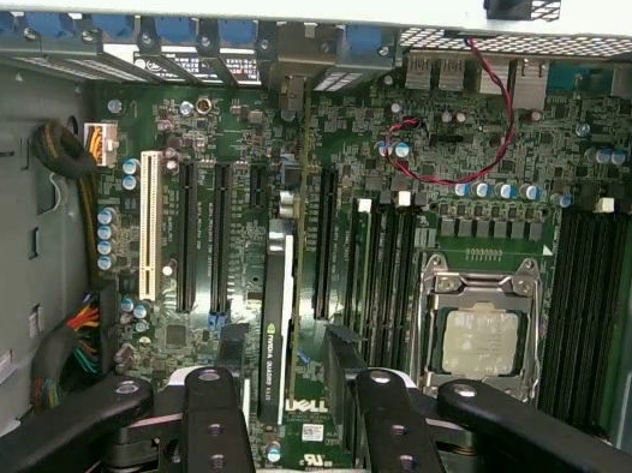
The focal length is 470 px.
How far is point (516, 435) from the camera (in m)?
0.09
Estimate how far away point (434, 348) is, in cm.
28.5
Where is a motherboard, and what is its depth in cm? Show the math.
Location: (258, 184)
Edges: (110, 280), (619, 260)
Span in the image = sqrt((619 - 110)^2 + (280 - 260)^2) = 509 px
Physical span: about 30.4 cm
Distance from the camera = focal length * physical span / span in the image = 470 * 30.4 / 509 = 28.1 cm
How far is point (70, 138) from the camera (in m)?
0.24
